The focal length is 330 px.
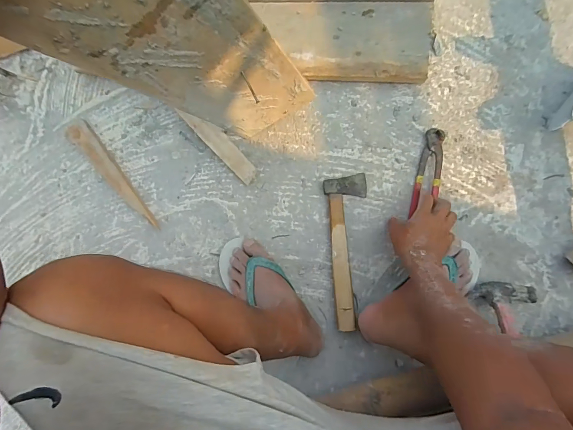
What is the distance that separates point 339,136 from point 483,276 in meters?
0.40

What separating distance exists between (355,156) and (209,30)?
404 millimetres

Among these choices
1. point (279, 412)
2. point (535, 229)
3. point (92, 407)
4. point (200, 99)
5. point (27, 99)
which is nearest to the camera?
point (92, 407)

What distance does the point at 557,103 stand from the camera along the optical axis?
644 millimetres

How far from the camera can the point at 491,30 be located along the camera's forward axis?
68.3cm

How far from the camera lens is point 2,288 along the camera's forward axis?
0.26 meters

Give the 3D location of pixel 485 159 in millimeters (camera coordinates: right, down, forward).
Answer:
(394, -110, 664)

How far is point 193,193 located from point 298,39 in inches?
15.62

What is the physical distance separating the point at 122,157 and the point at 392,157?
23.49 inches

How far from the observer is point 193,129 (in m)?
0.72

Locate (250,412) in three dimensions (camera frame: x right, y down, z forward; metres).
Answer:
(-0.031, 0.171, 0.290)

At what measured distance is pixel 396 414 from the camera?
1.864 ft

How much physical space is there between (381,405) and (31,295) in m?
0.54

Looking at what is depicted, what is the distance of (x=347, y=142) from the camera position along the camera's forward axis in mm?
706

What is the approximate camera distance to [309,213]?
70.0cm

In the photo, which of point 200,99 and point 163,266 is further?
point 163,266

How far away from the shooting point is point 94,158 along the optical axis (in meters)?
0.76

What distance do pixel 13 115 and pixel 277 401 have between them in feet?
2.98

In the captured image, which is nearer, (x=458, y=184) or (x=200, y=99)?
(x=200, y=99)

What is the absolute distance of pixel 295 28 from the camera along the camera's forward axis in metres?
0.71

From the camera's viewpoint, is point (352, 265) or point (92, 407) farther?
point (352, 265)

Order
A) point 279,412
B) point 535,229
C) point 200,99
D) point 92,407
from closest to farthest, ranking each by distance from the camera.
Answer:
1. point 92,407
2. point 279,412
3. point 200,99
4. point 535,229

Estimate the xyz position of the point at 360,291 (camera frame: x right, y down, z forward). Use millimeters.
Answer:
(148, 153, 672)
